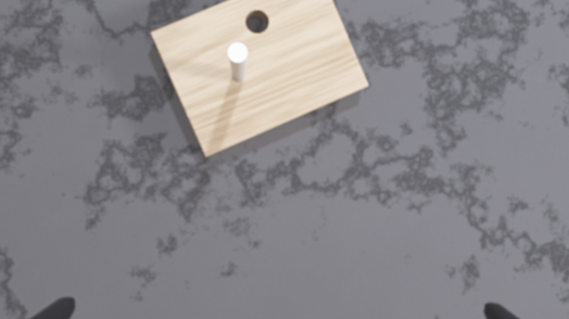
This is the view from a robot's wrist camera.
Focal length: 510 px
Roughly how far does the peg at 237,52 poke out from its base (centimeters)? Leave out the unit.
6.9
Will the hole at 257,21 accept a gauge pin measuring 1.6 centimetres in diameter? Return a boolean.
False
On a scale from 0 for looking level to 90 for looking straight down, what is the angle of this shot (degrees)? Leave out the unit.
84
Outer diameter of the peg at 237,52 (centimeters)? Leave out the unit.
0.6
